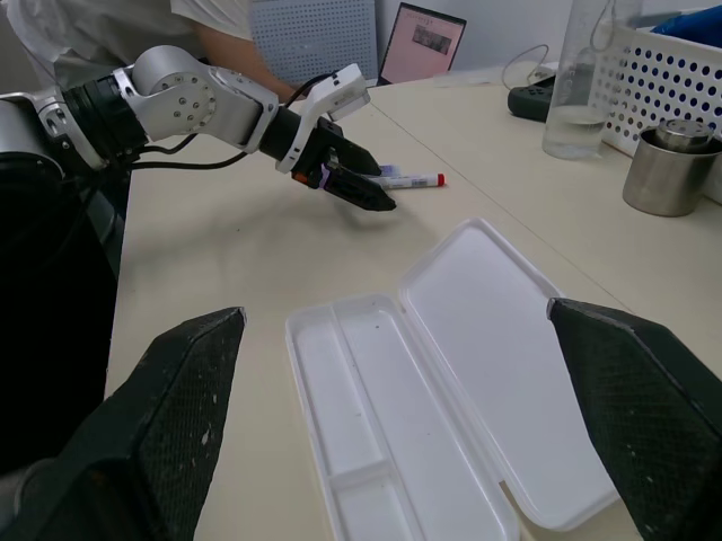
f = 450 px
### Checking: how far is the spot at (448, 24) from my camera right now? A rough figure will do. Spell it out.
Thirty-eight inches

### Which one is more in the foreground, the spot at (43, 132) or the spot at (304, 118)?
The spot at (43, 132)

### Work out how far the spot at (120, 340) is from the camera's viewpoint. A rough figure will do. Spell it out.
Thirteen inches

